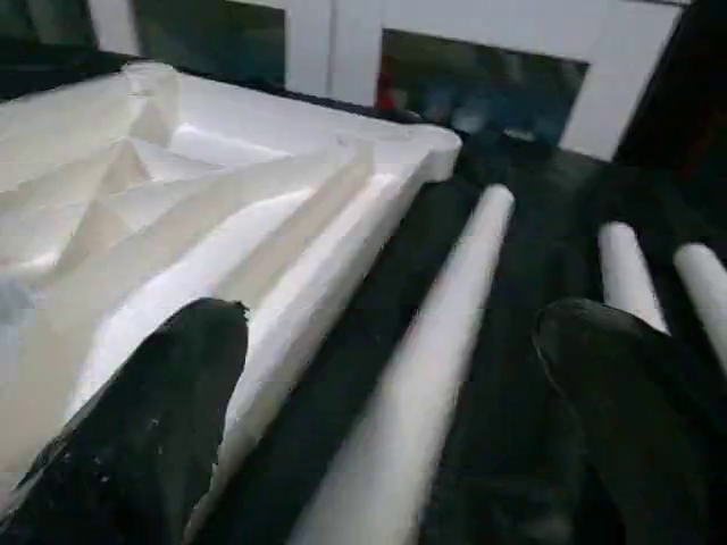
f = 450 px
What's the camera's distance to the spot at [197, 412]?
73 millimeters.

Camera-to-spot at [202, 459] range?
75 millimeters.

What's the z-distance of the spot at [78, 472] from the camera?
54 millimeters.

